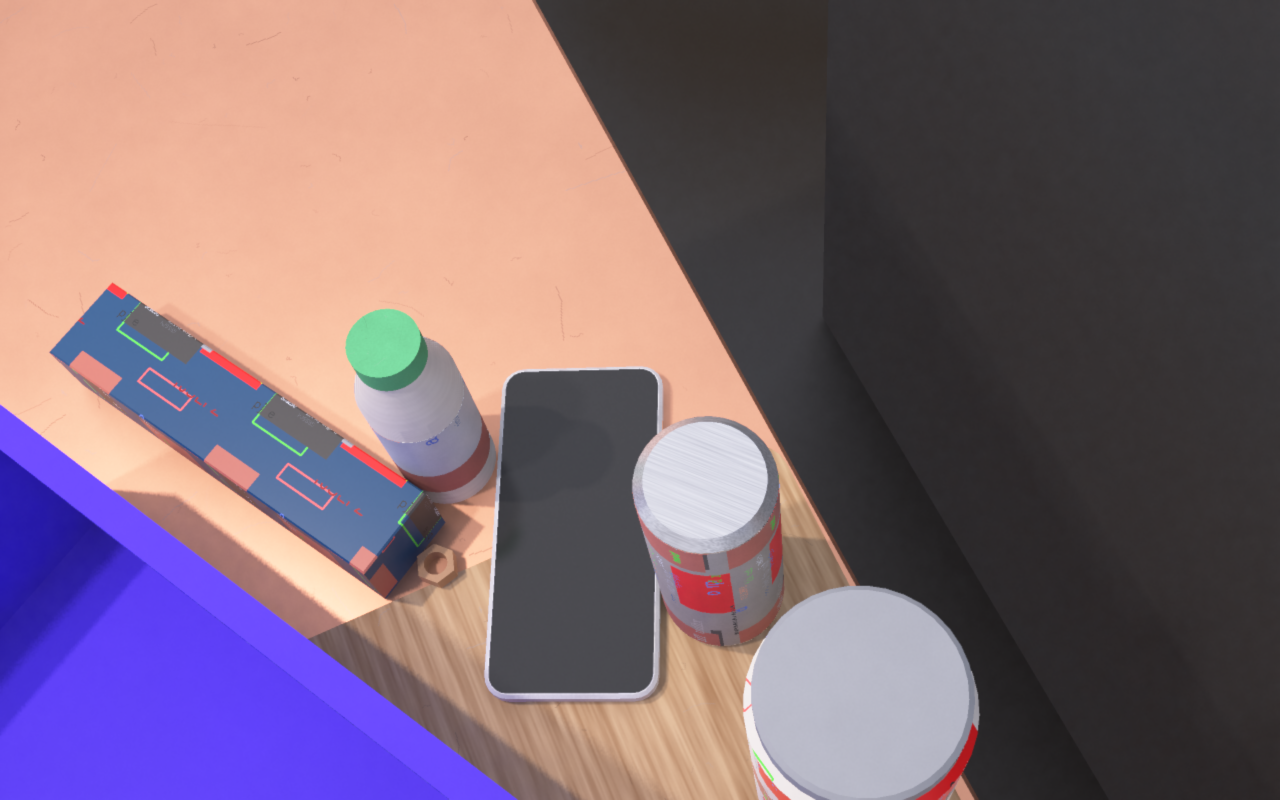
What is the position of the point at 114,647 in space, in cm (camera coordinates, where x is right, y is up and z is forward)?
(-23.5, -11.1, 68.4)

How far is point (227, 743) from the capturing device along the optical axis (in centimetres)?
66.1

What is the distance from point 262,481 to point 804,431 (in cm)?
105.2

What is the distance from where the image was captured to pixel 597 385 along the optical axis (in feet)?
2.321

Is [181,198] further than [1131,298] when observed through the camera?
No

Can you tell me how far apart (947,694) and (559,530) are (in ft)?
0.773

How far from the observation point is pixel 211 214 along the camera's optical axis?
77.8 centimetres

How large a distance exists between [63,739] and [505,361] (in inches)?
10.16

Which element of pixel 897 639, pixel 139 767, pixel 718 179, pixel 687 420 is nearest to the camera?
pixel 897 639

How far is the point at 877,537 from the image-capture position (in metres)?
1.608

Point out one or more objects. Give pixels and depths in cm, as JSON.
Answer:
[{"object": "bottle", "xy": [419, 407], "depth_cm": 61.6}, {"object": "can", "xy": [713, 527], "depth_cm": 54.1}]

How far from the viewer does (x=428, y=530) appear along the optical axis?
2.244ft

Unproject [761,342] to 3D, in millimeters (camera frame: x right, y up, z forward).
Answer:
(136, 64, 1714)

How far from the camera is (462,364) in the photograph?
729 mm

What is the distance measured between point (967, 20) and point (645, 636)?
1.687ft

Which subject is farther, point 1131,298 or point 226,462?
point 1131,298

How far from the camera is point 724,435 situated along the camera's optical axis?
0.554 metres

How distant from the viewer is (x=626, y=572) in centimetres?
66.9
